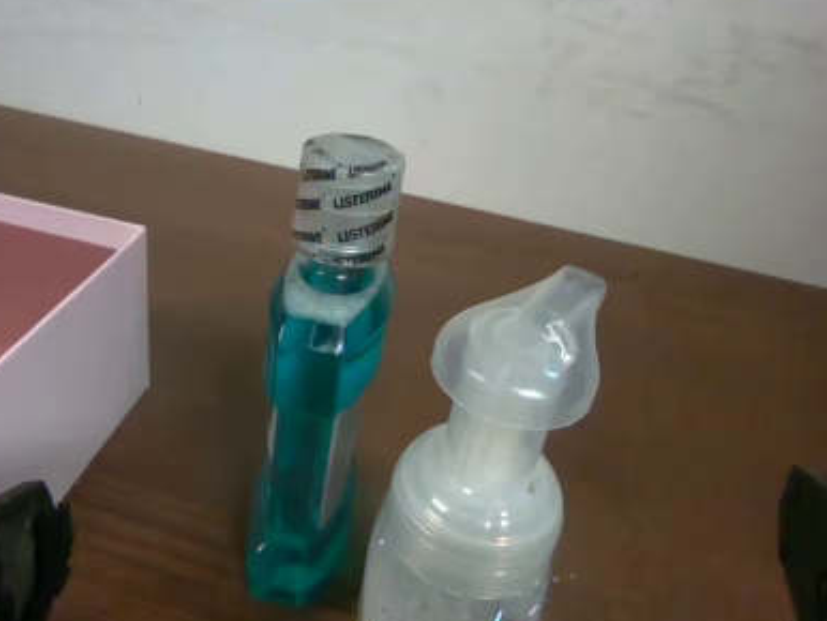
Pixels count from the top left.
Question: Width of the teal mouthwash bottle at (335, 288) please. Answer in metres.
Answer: 0.033 metres

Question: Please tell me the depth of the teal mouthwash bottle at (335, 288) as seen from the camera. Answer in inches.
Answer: 8.3 inches

